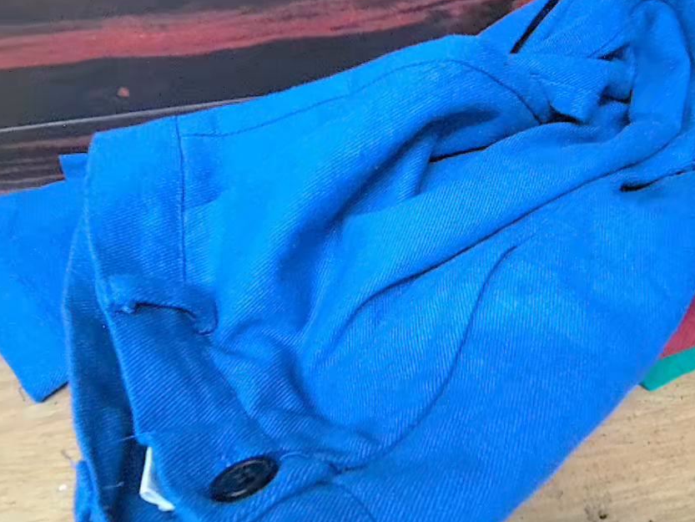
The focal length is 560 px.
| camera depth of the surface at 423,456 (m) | 0.168 |
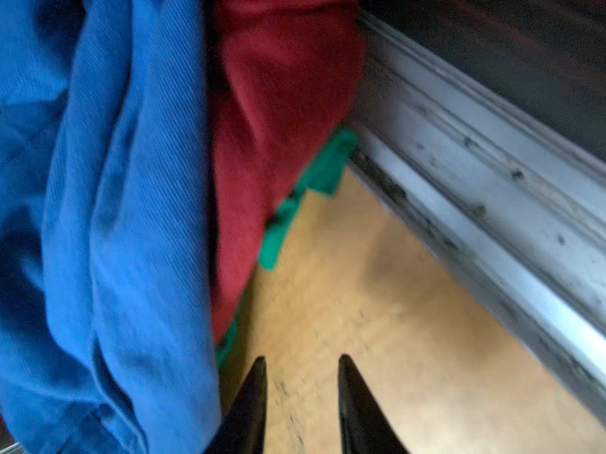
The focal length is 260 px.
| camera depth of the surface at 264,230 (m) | 0.118 |
